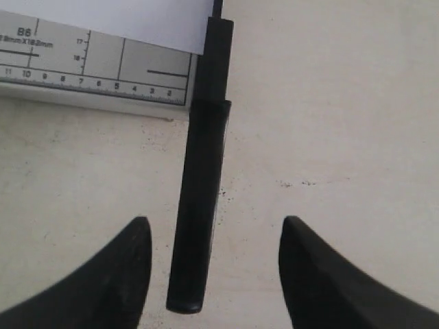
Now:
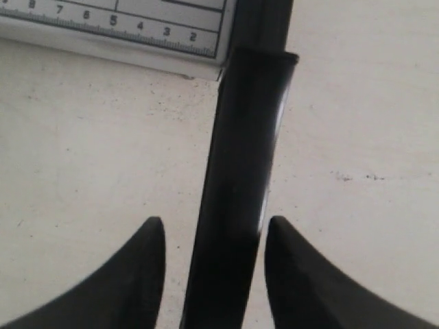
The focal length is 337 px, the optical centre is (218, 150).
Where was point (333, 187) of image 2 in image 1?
[278, 192]
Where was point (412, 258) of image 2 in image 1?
[342, 242]
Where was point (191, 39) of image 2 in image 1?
[168, 94]
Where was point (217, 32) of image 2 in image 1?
[185, 89]
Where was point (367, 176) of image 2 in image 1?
[302, 183]
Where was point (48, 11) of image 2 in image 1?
[73, 82]
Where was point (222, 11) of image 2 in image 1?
[187, 76]
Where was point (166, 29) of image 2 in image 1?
[151, 89]
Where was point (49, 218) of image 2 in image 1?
[68, 230]
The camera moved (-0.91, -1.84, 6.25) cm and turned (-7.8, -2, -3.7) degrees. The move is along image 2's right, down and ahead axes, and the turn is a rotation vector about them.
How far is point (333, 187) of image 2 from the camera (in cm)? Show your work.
Same point in image 1: (278, 192)
Lens distortion: small
With the camera's turn undone = (278, 192) rotated by (7.8, 2, 3.7) degrees = (288, 150)
Shift in x = 288 − 333 = -45 px
Pixels from centre = 288 − 218 = 70 px
Depth = (focal length × move right − pixels from centre × move ahead) ÷ shift = (337 × (-0.91) − 70 × 6.25) ÷ (-45) = (-306.67 − 437.5) ÷ (-45) = -744.17 ÷ (-45) = 16.5 cm
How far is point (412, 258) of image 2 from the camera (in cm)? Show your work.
Same point in image 1: (342, 242)
Lens distortion: small
With the camera's turn undone = (342, 242) rotated by (7.8, 2, 3.7) degrees = (347, 203)
Shift in x = 347 − 412 = -65 px
Pixels from centre = 347 − 218 = 129 px
Depth = (focal length × move right − pixels from centre × move ahead) ÷ shift = (337 × (-0.91) − 129 × 6.25) ÷ (-65) = (-306.67 − 806.25) ÷ (-65) = -1112.92 ÷ (-65) = 17.1 cm
